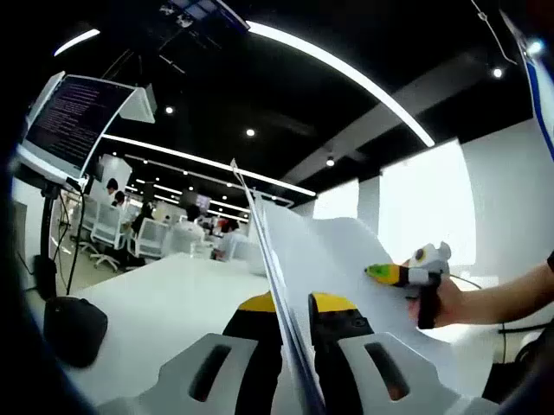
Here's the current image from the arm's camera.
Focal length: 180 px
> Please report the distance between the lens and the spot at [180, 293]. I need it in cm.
28.1 cm or so.
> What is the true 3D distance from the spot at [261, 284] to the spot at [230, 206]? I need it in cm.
Roughly 580.8 cm.
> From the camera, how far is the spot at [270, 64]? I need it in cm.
It's roughly 177.4 cm from the lens.
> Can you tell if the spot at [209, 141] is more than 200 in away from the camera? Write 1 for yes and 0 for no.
0
